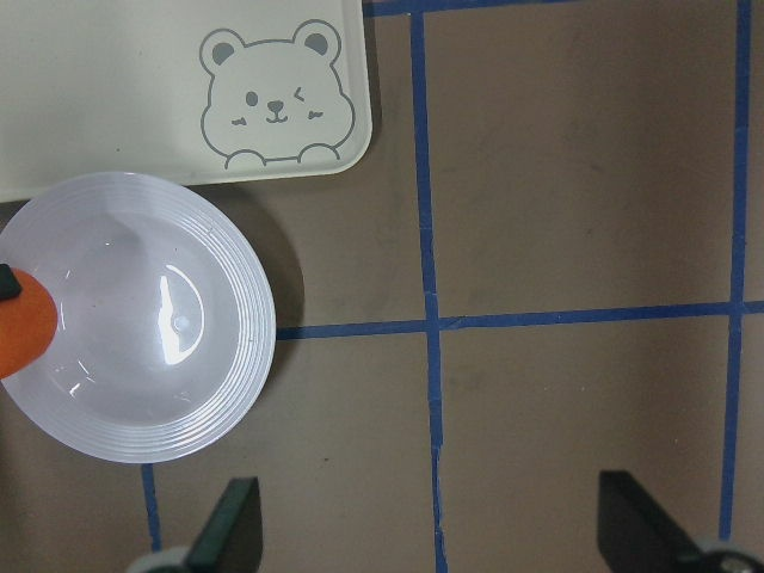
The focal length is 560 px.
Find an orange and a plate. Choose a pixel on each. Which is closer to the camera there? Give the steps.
Orange: pixel (23, 324), depth: about 35.8 cm
Plate: pixel (155, 357), depth: about 44.7 cm
Depths: 35.8 < 44.7
Closer to the camera: orange
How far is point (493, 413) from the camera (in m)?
0.452
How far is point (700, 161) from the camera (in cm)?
41.2
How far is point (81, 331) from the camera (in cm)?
44.0
